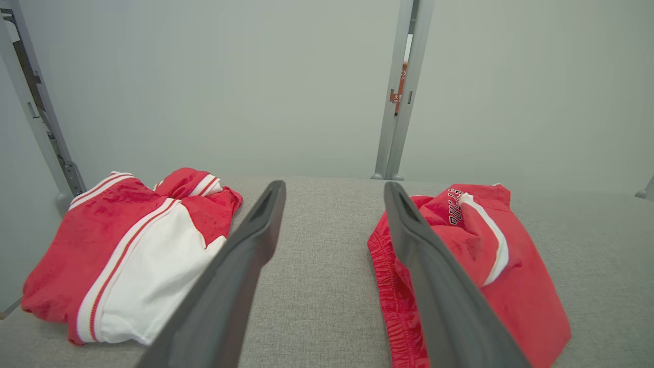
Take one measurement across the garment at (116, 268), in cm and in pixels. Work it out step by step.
Real size ≈ 21.9 cm
Opposite edges: (69, 339), (184, 168)
Size in the image = √((184 − 69)² + (339 − 168)²) = 206 px
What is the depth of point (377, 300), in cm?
23.8
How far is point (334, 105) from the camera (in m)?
0.697
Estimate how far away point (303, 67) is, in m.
0.652
